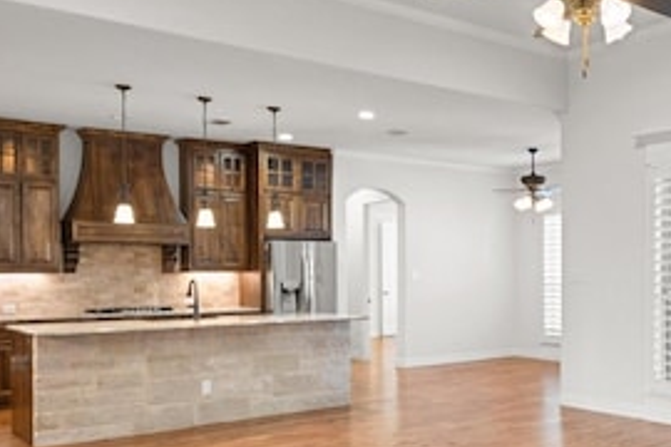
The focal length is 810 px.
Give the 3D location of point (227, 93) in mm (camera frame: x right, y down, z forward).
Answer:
(-848, -1088, 7293)

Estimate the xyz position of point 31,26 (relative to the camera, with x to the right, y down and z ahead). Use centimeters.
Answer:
(-175, -116, 545)

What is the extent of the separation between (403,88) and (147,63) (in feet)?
6.17

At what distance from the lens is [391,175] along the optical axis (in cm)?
1131

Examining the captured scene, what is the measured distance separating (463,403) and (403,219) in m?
4.09

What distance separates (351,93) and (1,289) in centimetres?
456

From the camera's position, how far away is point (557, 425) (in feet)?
20.9

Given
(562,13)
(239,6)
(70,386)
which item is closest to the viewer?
(562,13)

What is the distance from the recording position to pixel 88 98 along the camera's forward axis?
7.83 metres

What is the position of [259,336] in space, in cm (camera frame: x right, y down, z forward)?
(-63, 103, 756)

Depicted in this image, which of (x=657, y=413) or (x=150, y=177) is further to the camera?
(x=150, y=177)

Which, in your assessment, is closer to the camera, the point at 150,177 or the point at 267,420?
the point at 267,420

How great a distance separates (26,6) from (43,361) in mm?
2882

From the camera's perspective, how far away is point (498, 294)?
12008 mm

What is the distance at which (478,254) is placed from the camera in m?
11.9

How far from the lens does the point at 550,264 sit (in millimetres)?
11578

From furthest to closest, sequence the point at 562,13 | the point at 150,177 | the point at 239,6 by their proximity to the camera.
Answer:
1. the point at 150,177
2. the point at 239,6
3. the point at 562,13

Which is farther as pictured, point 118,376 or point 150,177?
point 150,177

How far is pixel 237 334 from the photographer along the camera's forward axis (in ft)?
24.5

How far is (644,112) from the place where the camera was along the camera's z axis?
6482mm

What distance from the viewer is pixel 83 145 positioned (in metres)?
9.60

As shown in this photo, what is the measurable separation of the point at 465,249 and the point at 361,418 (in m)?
5.10

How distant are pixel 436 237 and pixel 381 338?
11.4ft
